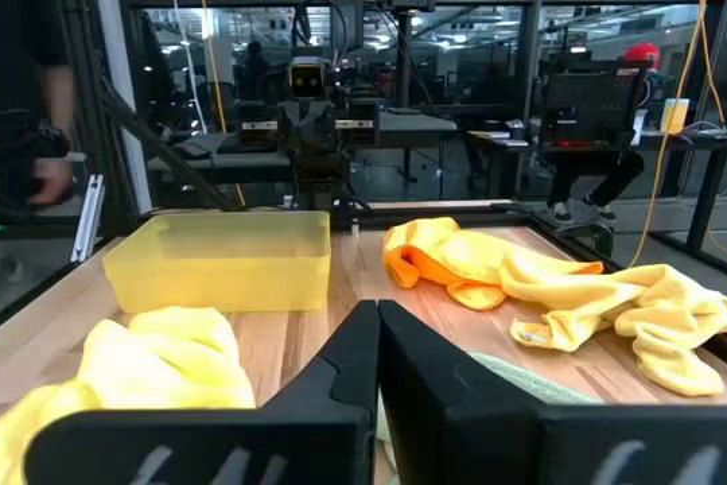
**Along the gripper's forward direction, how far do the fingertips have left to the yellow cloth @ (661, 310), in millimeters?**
260

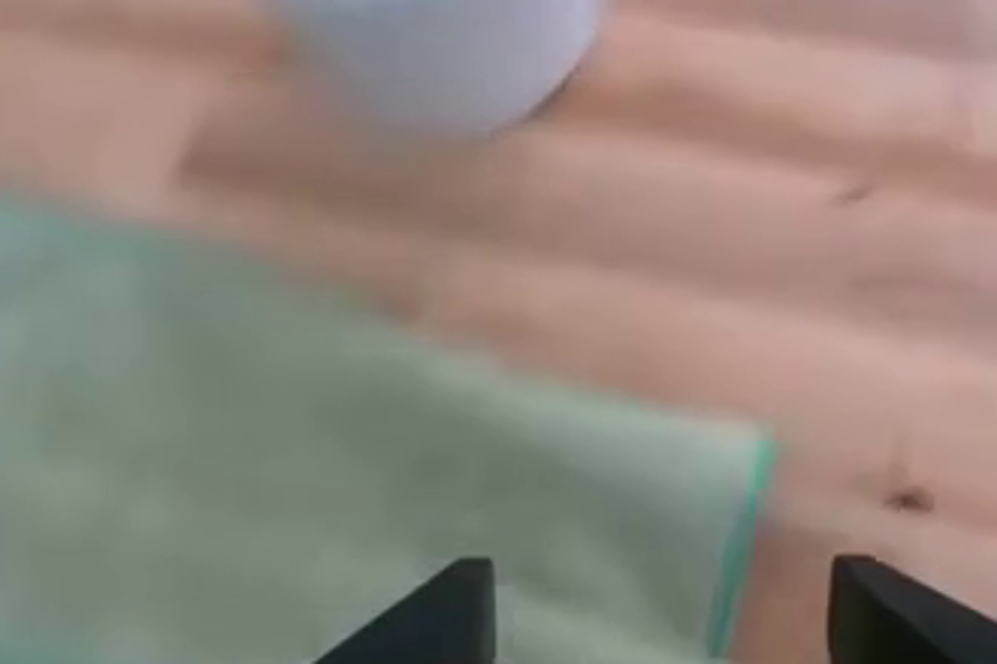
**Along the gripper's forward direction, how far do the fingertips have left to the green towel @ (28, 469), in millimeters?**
182

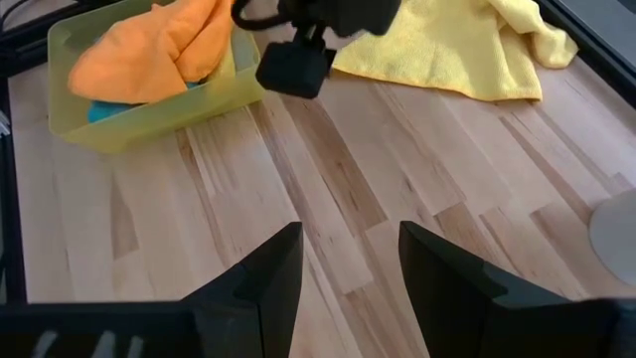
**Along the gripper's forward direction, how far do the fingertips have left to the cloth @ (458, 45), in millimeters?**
374

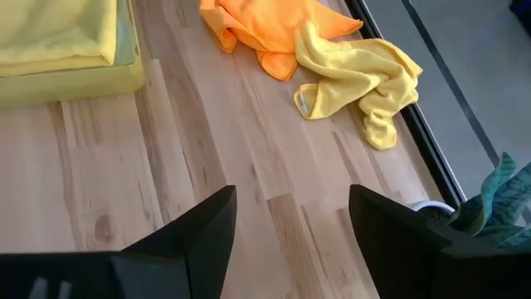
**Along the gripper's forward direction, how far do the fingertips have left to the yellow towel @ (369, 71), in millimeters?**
346

